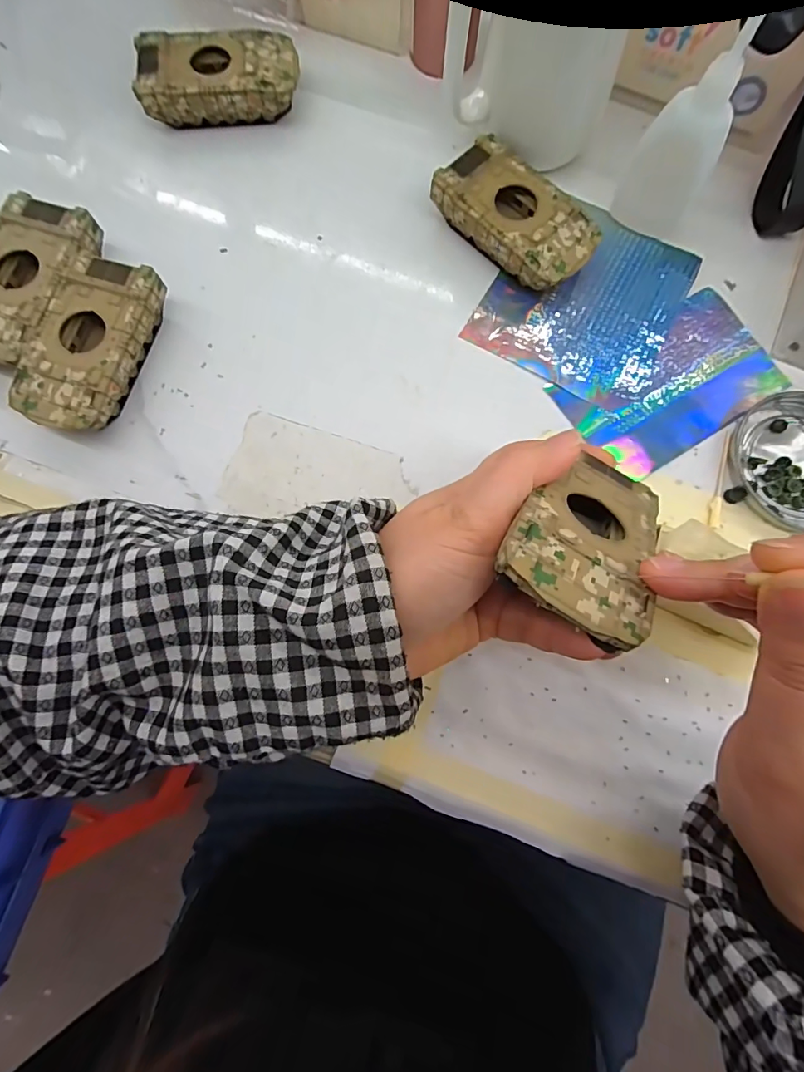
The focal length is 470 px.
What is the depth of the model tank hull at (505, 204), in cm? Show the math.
Endpoints: (452, 162), (579, 271)
Actual size ≈ 9.9 cm
Size in the image = sqrt((579 - 452)^2 + (271 - 162)^2) = 167 px
Depth = focal length * actual size / size in the image = 470 * 9.9 / 167 = 27.9 cm
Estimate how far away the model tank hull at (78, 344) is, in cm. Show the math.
Endpoints: (125, 265), (50, 428)
Actual size ≈ 9.9 cm
Size in the image = sqrt((125 - 50)^2 + (428 - 265)^2) = 179 px
Depth = focal length * actual size / size in the image = 470 * 9.9 / 179 = 26.0 cm
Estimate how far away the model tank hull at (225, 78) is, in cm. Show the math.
Endpoints: (132, 81), (300, 76)
Actual size ≈ 10.7 cm
Size in the image = sqrt((300 - 132)^2 + (81 - 76)^2) = 168 px
Depth = focal length * actual size / size in the image = 470 * 10.7 / 168 = 29.9 cm
